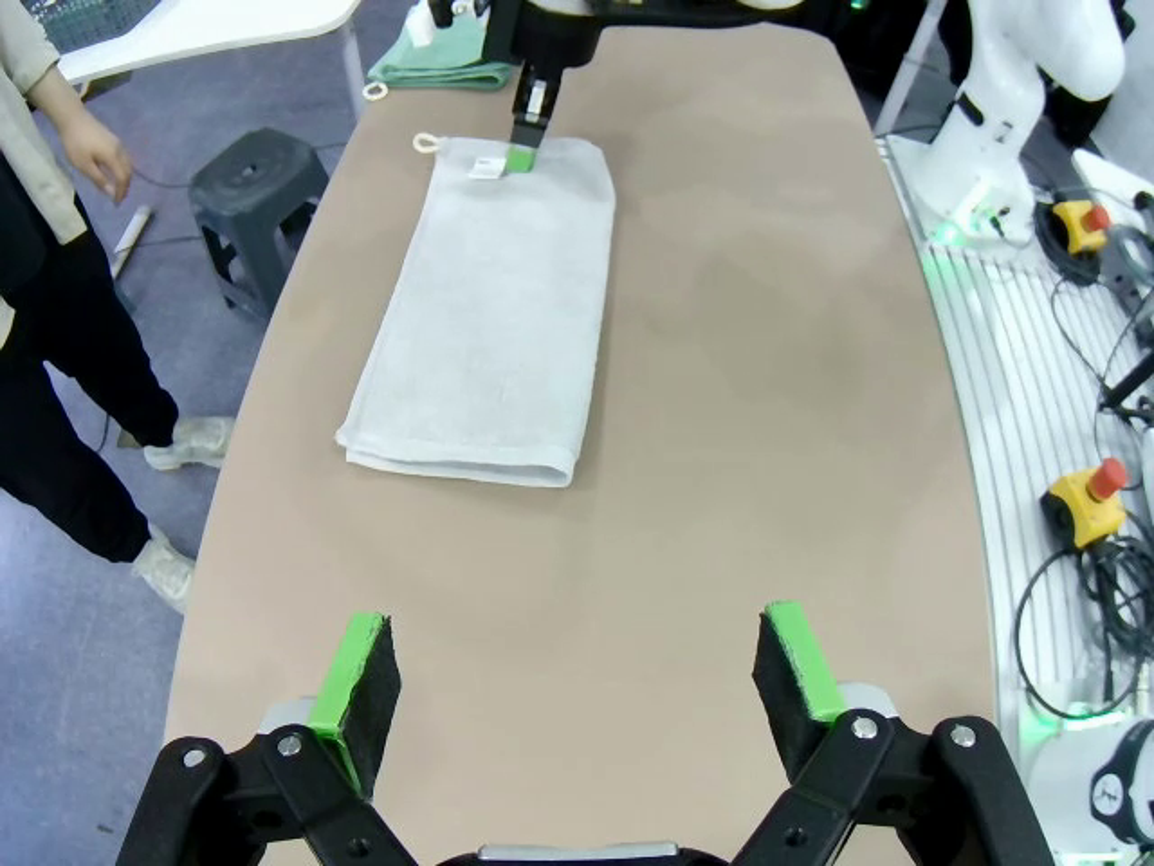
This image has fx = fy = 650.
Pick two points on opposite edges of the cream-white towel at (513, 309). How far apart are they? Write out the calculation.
Actual span ≈ 17.3 cm
Edge pixels: (396, 291), (599, 323)
Span in the image = √((599 - 396)² + (323 - 291)²) = 206 px
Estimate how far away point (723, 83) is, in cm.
69.6
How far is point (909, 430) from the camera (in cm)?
48.9
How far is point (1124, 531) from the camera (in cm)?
60.0
